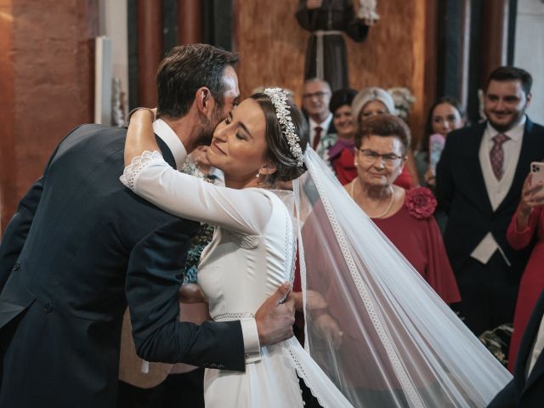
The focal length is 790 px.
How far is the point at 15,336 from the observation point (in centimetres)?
221

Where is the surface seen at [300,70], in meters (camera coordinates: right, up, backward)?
(0.26, 1.23, -7.28)

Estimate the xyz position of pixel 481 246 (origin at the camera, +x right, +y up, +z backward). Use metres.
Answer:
(1.11, -0.22, -4.21)

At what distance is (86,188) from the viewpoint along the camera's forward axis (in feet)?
6.97

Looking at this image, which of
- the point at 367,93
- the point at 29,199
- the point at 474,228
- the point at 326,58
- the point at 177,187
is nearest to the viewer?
the point at 177,187

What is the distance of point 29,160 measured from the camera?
4.76 metres

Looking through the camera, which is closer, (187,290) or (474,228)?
(187,290)

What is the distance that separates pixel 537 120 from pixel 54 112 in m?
4.01

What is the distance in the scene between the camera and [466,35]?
21.5 ft

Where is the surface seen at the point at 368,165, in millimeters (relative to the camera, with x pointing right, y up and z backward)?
(416, 167, -3420)

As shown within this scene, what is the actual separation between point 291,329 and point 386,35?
5368 mm

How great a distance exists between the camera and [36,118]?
4730mm

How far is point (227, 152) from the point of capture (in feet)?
7.43

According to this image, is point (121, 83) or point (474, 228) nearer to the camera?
point (474, 228)

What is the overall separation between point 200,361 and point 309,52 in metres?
4.79

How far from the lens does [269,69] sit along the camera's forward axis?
7133 mm

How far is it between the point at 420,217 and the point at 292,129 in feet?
4.07

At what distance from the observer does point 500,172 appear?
14.1 ft

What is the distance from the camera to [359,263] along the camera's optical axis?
8.12ft

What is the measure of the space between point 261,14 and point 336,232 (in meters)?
4.87

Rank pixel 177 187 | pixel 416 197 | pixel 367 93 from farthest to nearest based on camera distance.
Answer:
1. pixel 367 93
2. pixel 416 197
3. pixel 177 187

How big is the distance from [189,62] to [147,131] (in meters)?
0.24
